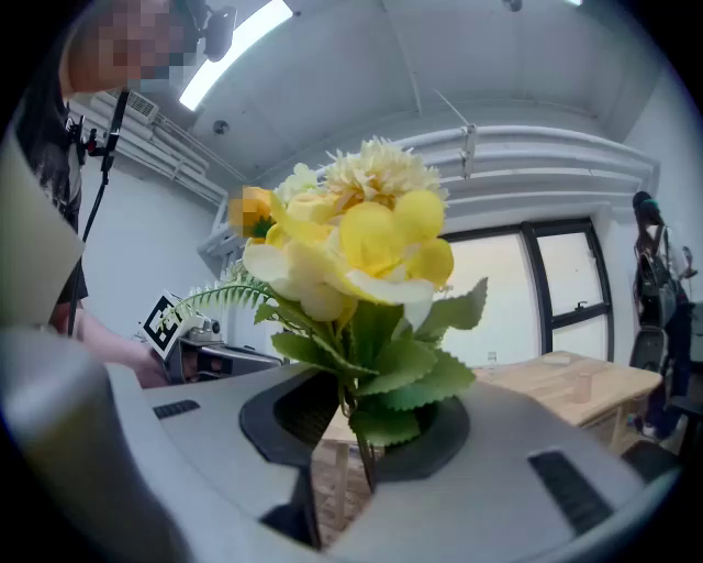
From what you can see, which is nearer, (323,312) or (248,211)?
(323,312)

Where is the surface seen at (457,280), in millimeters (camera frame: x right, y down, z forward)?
(902, 30, 1302)

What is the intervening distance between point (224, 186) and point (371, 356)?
2723mm

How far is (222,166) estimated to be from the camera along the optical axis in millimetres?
1645

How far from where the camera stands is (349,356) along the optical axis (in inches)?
3.51

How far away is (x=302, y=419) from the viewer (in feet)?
0.23

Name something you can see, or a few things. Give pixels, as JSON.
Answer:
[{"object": "blooms", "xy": [353, 253]}]

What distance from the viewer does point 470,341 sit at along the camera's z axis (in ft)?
3.79

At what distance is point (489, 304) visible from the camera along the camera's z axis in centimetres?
115.1

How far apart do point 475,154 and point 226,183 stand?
2737mm

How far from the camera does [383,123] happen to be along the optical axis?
4.715 ft

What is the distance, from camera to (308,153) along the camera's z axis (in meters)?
1.76

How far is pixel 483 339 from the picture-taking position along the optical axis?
3.649ft

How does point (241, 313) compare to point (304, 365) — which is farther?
point (241, 313)

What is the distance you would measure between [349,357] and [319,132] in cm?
226.1

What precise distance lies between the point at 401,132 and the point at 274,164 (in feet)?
5.46

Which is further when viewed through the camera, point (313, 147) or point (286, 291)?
point (313, 147)

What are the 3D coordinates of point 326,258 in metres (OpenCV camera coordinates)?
(-0.012, -0.008, 0.074)
